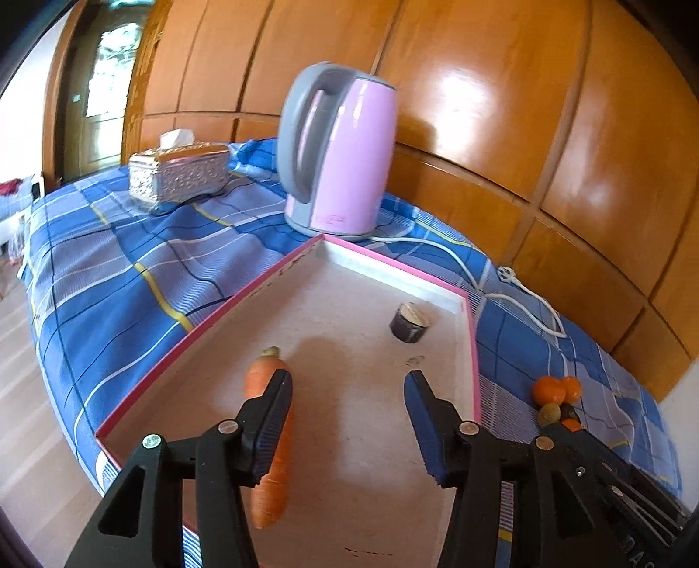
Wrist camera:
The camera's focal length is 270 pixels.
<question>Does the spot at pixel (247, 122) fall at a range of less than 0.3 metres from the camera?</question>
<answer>No</answer>
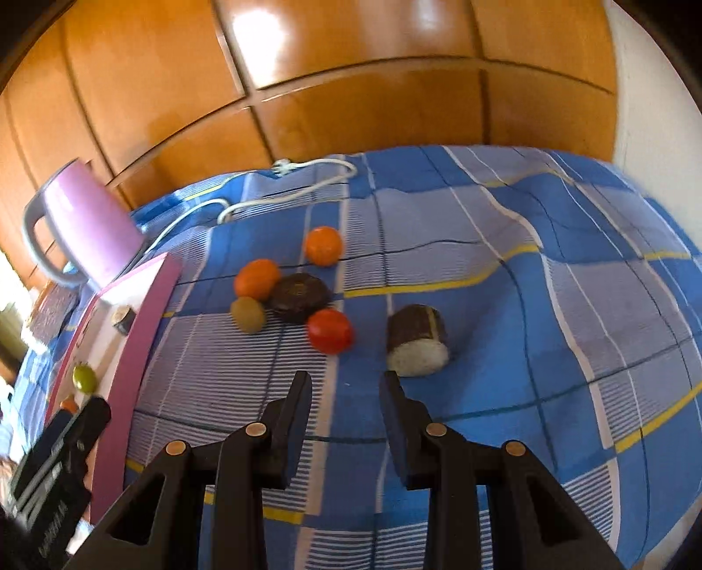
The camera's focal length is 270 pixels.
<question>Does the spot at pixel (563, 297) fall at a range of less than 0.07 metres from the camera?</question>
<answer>No</answer>
